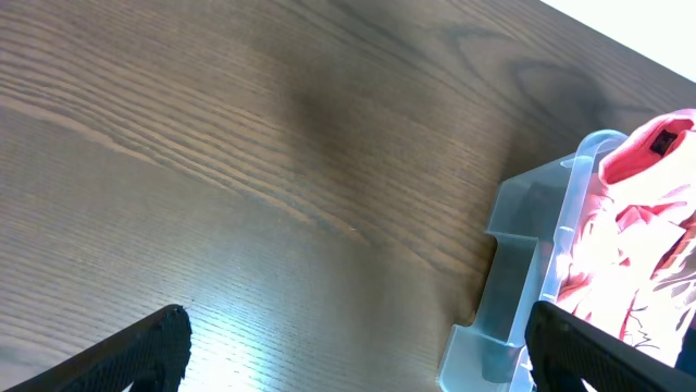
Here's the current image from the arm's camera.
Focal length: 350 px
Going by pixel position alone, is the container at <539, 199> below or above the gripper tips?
Above.
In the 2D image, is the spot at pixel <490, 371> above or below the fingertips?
Below.
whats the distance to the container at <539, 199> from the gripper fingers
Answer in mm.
288
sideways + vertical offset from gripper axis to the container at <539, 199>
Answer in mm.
right: 174, down: 72
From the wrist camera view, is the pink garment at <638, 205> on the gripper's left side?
No.
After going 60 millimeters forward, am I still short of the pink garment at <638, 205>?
Yes.
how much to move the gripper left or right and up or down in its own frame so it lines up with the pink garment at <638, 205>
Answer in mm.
right: 207, down: 43
